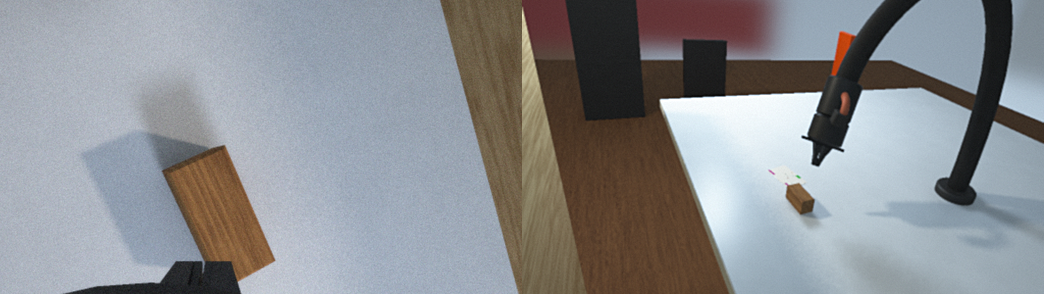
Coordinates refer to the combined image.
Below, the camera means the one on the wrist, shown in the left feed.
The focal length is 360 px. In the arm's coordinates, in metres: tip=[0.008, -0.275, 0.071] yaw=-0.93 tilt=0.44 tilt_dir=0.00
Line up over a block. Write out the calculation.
Block: pixel (219, 211)
Where the gripper would land: (173, 221)
Offset right in the picture ≈ 0.018 m
Offset up in the picture ≈ 0.009 m
Picture right, in the arm's axes = (cos(yaw), sin(yaw)) = (cos(-0.93), sin(-0.93)) = (0.598, -0.802)
Picture up, in the arm's axes = (-sin(yaw), cos(yaw)) = (0.802, 0.598)
Move = offset right × picture right + offset up × picture up = 0.018 × (0.598, -0.802) + 0.009 × (0.802, 0.598) = (0.018, -0.009) m
New position = tip + move = (0.008, -0.275) + (0.018, -0.009) = (0.026, -0.284) m
Length of the move = √(0.018² + (-0.009)²) = 0.02012 m
Lined up to begin with (within 0.02 m)? 0.02012 ≥ 0.02, so no
